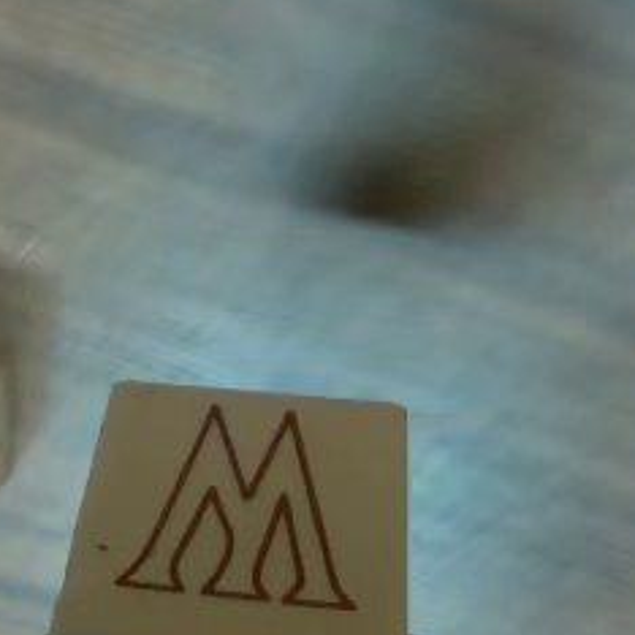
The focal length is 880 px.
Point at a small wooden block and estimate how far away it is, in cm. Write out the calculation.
Location: (229, 620)
Edges: (68, 564), (406, 592)
Size in pixels = √((406 − 68)² + (592 − 564)²) = 339 px
Real size ≈ 3.3 cm
Depth = focal length × real size / size in pixels = 880 × 3.3 / 339 = 8.6 cm
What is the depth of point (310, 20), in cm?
12.3
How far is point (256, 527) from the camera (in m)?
0.087
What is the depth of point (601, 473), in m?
0.143
